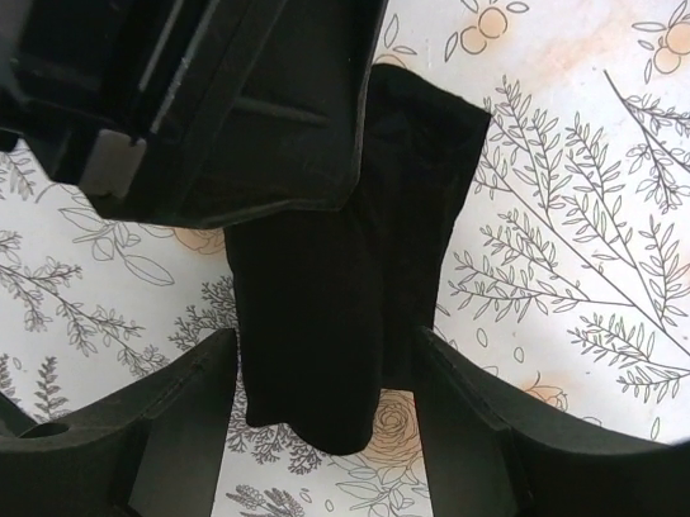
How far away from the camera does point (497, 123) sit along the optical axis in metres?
0.173

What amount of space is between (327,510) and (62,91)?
0.628 feet

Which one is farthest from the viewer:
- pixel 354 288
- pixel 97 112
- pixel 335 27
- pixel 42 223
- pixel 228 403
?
pixel 42 223

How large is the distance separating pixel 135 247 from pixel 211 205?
0.360 ft

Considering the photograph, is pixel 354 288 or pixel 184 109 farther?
pixel 354 288

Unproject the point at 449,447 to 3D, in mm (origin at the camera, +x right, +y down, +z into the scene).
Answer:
(21, 39, 102)

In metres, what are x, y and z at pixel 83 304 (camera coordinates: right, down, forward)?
(-0.102, 0.018, 0.189)

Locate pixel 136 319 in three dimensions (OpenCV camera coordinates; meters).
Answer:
(-0.081, 0.024, 0.189)

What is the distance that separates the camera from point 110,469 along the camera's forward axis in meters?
0.063

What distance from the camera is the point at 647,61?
0.551 feet

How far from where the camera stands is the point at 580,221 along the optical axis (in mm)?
177

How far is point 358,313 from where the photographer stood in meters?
0.157

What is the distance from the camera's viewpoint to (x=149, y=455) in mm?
75

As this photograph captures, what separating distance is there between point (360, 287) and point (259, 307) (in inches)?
1.29

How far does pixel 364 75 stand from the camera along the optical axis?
111 mm

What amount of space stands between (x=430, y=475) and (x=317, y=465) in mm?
89

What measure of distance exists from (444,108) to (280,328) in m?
0.089

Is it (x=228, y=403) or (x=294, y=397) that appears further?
(x=294, y=397)

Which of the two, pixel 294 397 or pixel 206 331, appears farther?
pixel 206 331

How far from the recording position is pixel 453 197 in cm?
17.1

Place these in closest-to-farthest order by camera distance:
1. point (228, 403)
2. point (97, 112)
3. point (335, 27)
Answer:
point (97, 112), point (335, 27), point (228, 403)

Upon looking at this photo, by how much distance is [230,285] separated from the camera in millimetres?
186

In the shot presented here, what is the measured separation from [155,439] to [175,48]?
0.058m
